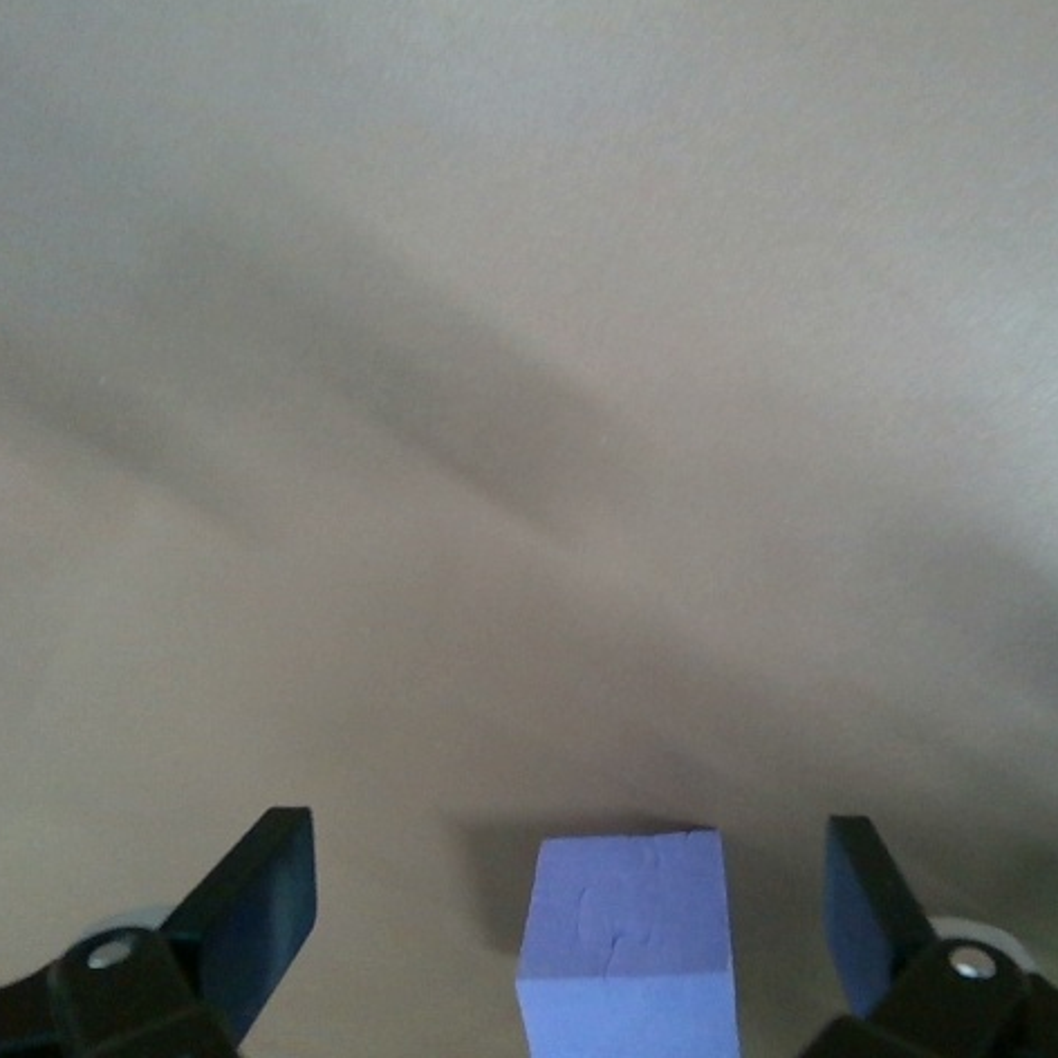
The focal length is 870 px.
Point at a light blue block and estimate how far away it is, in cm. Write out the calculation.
Pixel: (626, 958)
Edges: (521, 955), (729, 943)
Apparent span = √((729 - 521)² + (955 - 943)²) = 208 px
Real span ≈ 6.1 cm
Depth = focal length × real span / apparent span = 870 × 6.1 / 208 = 25.5 cm
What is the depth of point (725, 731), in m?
0.28
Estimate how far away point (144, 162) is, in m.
0.23
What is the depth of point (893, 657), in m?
0.27
